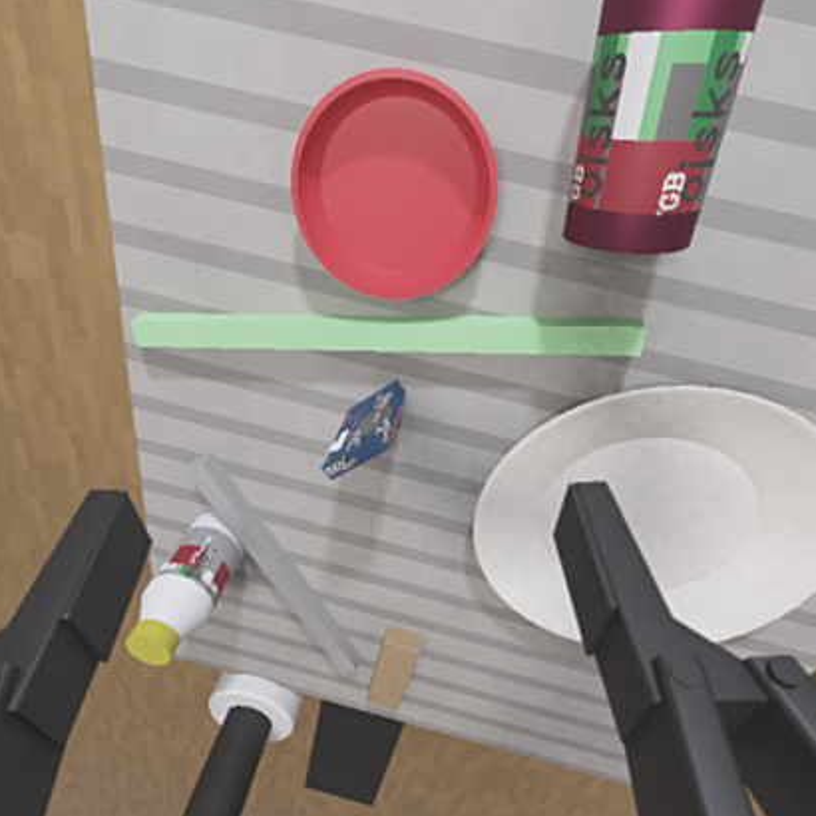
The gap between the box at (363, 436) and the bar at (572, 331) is 0.024 m.
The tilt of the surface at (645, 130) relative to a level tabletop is 15 degrees.
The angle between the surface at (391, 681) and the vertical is 90 degrees.
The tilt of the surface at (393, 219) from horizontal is 0 degrees.
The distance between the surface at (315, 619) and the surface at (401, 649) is 0.074 m.
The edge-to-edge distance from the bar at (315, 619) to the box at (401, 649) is 0.015 m.
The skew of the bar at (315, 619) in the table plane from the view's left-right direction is 65 degrees.
